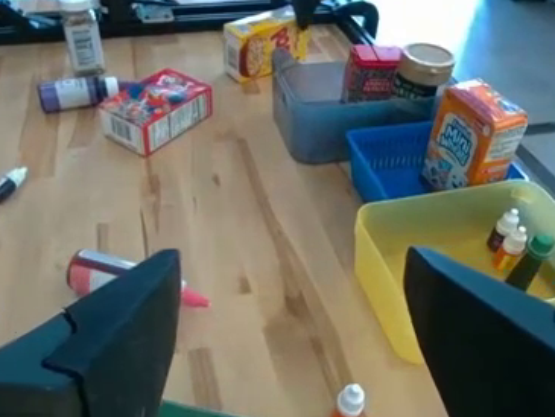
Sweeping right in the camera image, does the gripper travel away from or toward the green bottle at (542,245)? toward
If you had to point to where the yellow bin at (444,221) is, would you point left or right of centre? right
